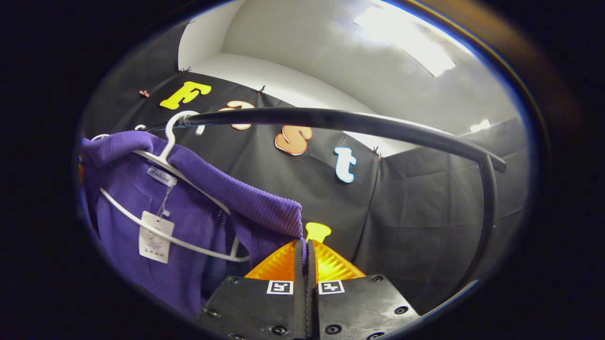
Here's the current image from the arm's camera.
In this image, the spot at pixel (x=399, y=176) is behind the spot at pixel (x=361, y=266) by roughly 10.5in.
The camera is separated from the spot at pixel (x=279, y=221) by 5.1in.
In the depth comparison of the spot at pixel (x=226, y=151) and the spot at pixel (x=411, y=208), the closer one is the spot at pixel (x=226, y=151).
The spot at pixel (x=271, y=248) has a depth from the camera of 5.1in.
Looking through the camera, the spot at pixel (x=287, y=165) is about 32.1in away.
